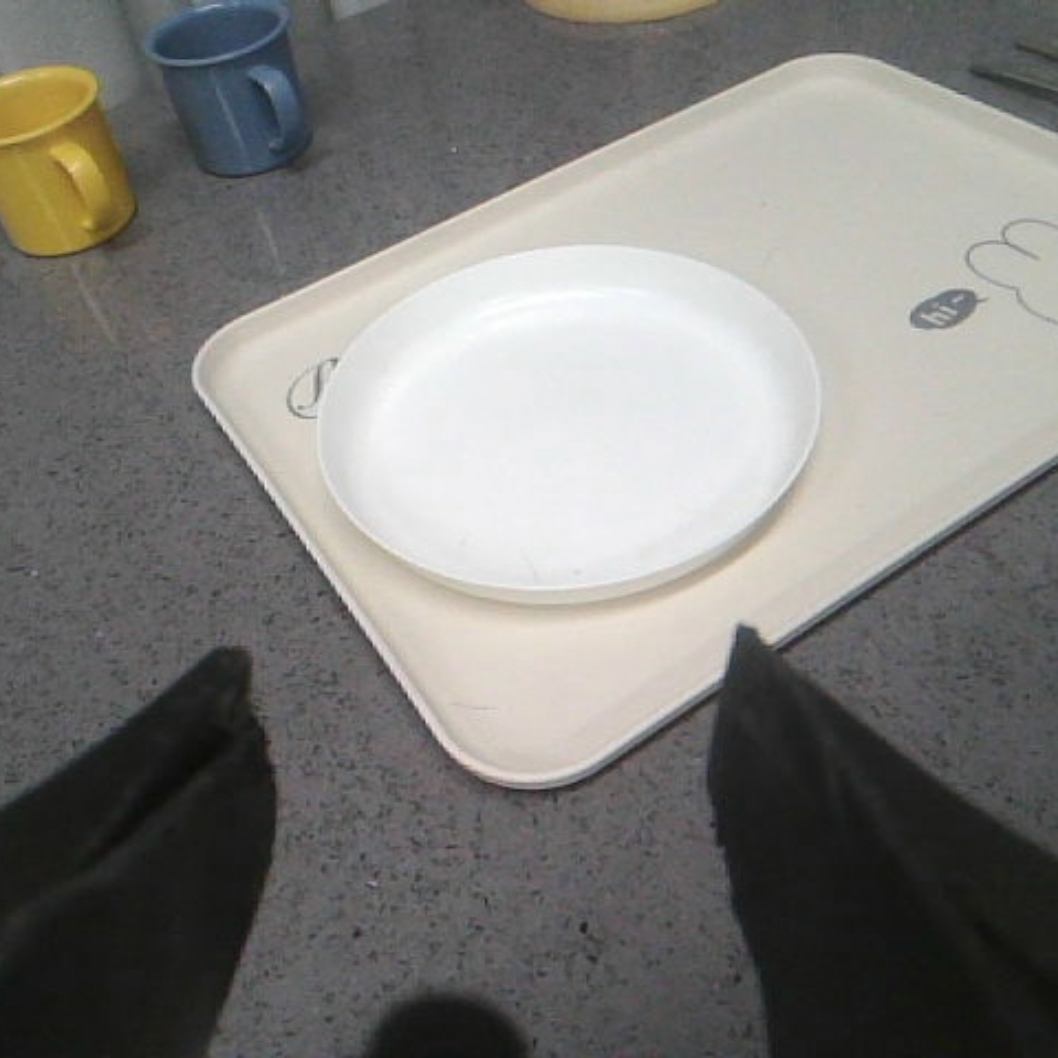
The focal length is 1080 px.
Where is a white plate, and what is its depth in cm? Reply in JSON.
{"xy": [567, 422], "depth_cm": 41.0}
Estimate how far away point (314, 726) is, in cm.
33.6
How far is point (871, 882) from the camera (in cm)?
8.1
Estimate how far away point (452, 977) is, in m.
0.28
